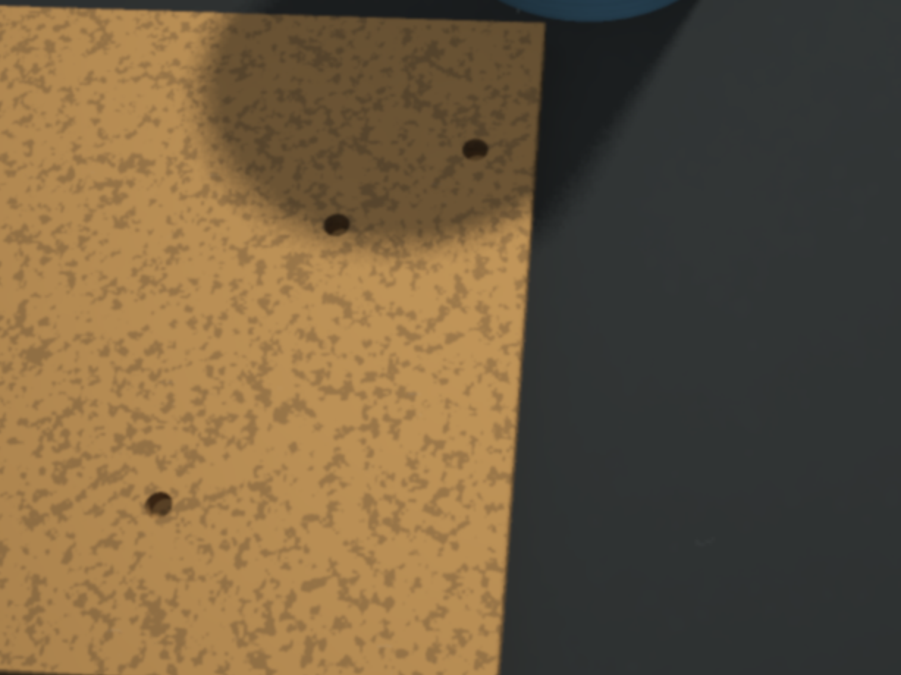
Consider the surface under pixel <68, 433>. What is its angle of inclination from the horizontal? 0°.
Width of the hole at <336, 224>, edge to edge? 6 millimeters.
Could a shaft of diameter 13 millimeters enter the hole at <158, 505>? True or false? False.
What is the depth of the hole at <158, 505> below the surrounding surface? 5 millimeters.
